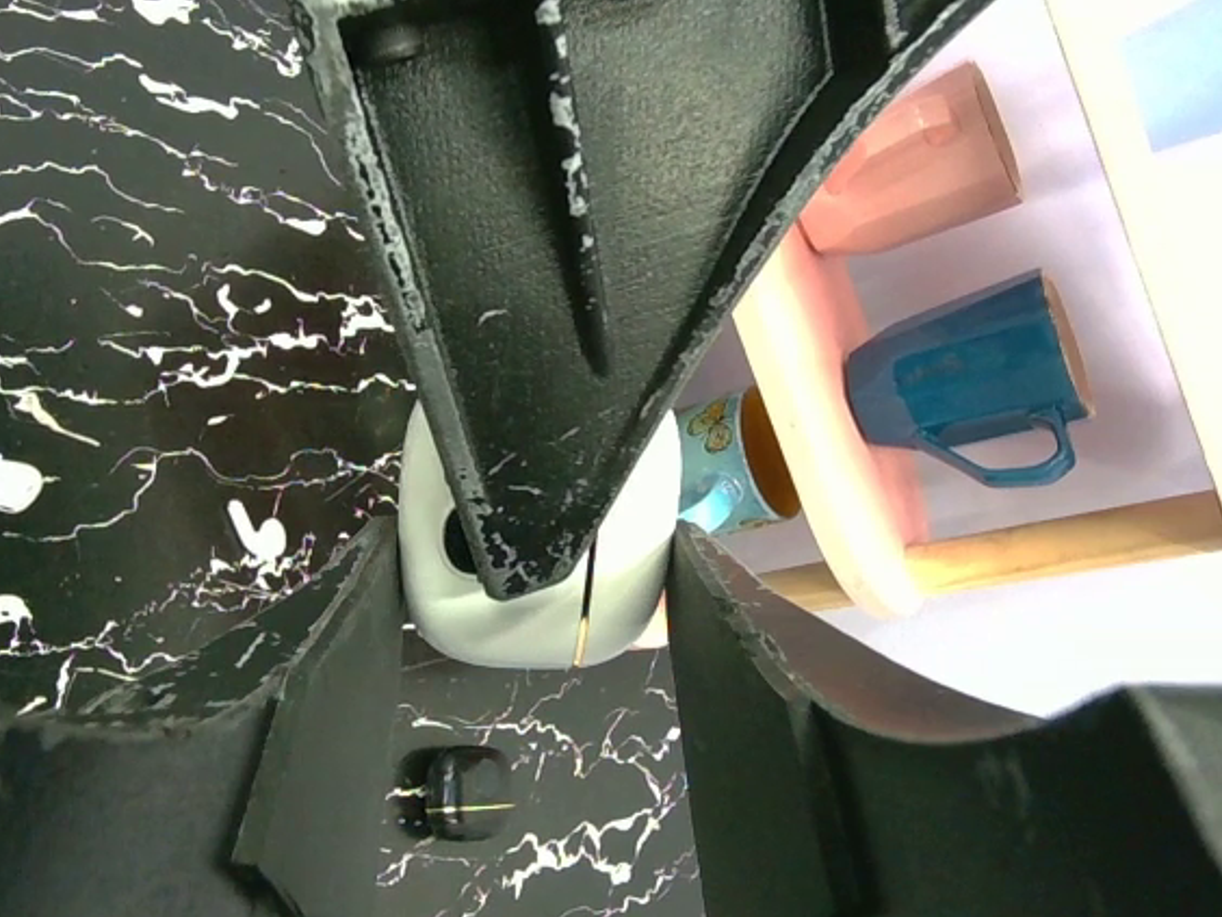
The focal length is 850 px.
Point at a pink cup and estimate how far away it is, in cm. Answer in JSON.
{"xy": [934, 168], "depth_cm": 43.8}
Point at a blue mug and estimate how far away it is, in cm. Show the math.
Location: (982, 367)
Edge pixels: (938, 308), (1005, 487)
Size in pixels = √((1005 - 938)² + (487 - 308)²) = 191 px
Actual size ≈ 10.3 cm
Depth = focal length × actual size / size in pixels = 850 × 10.3 / 191 = 45.8 cm
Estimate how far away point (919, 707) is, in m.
0.068
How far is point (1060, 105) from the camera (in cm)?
52.8
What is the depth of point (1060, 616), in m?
0.534
